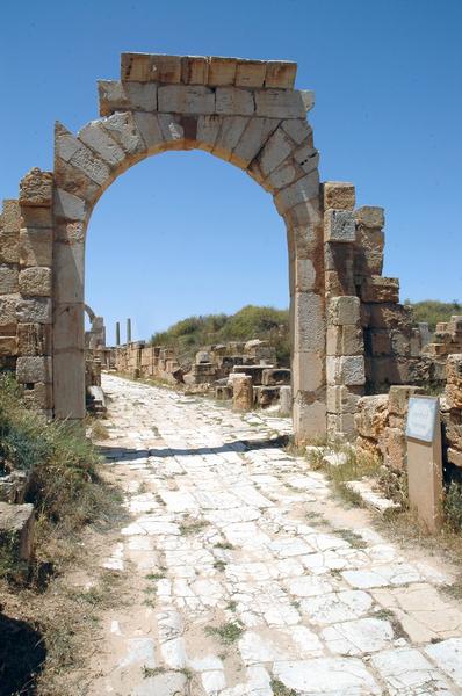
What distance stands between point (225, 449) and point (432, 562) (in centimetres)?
470

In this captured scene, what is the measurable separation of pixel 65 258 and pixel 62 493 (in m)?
3.61

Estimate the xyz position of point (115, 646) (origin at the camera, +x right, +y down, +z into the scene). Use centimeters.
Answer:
(-61, 159, 315)

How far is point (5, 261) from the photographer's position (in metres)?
7.66

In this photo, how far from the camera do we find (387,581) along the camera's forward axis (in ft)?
12.9

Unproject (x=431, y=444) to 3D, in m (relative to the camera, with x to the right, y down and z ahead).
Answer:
(1.52, 0.74, 4.52)

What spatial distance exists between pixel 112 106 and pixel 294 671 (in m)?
7.17

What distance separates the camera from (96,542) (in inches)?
187

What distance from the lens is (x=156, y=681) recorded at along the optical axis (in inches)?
112

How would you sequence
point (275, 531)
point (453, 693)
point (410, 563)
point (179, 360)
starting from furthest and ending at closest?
1. point (179, 360)
2. point (275, 531)
3. point (410, 563)
4. point (453, 693)

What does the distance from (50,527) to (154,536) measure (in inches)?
34.0

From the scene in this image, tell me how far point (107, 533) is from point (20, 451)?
39.2 inches

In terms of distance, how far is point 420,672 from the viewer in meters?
2.88

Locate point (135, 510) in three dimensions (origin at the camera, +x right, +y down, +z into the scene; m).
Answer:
(-0.91, 1.56, 5.66)

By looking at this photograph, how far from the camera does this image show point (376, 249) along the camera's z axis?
8.69m

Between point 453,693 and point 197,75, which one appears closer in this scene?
point 453,693

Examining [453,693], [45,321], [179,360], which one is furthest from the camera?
[179,360]

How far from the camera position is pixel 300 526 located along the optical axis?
17.0ft

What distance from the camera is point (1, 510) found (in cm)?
376

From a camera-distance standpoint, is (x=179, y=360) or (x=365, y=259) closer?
(x=365, y=259)

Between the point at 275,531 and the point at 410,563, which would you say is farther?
the point at 275,531

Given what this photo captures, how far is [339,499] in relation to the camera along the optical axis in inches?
229

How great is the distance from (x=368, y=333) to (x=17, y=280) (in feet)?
15.9
